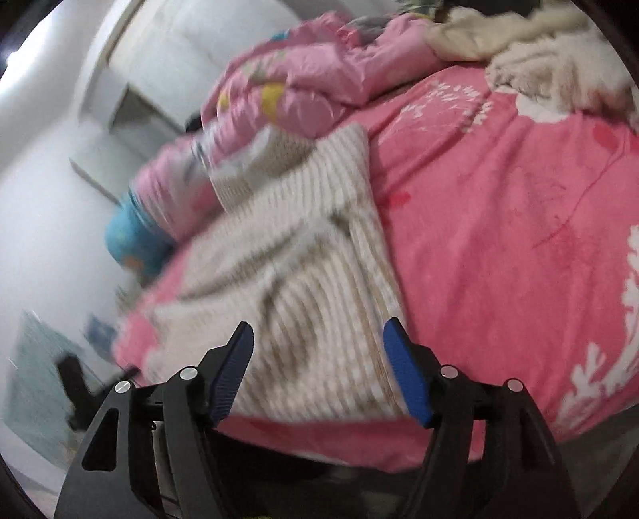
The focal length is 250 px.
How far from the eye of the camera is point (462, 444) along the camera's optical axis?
42mm

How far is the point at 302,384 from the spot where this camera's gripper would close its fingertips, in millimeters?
52

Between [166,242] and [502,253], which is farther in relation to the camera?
[166,242]

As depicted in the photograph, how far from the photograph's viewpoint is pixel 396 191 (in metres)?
0.210

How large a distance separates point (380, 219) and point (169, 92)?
111.27 inches

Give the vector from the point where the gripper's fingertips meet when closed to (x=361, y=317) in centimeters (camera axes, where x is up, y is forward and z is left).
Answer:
(0.3, 2.3, -2.7)

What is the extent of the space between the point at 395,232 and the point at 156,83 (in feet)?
9.508

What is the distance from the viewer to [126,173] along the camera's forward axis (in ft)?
7.008

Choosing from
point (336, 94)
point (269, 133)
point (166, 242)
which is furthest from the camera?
point (166, 242)

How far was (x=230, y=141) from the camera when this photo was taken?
519mm

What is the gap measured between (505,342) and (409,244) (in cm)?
9.4

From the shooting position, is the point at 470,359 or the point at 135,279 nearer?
the point at 470,359

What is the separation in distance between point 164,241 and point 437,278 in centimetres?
96.5

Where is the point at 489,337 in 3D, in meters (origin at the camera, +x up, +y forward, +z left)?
(-0.039, 0.104, -0.091)

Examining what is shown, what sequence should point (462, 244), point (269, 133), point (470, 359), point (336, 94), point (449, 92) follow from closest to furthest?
point (470, 359) < point (462, 244) < point (449, 92) < point (269, 133) < point (336, 94)

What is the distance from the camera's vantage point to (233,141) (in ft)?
1.704

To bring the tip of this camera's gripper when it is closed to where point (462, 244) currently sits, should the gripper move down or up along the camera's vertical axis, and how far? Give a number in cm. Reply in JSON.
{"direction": "up", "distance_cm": 4.9}

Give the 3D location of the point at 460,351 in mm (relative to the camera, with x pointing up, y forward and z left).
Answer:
(-46, 110, -76)

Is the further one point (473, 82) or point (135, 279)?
point (135, 279)

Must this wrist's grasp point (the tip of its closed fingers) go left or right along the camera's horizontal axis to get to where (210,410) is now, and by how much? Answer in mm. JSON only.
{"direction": "left", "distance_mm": 33}

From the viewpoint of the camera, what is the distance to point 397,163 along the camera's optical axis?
0.754 ft

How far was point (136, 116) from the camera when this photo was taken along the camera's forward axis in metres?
2.218

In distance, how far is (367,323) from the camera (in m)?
0.147

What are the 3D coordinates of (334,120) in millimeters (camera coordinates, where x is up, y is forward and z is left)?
(317, 477, -37)

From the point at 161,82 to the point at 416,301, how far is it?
291.1cm

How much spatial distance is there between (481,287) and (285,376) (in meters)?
0.143

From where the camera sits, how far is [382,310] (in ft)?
0.491
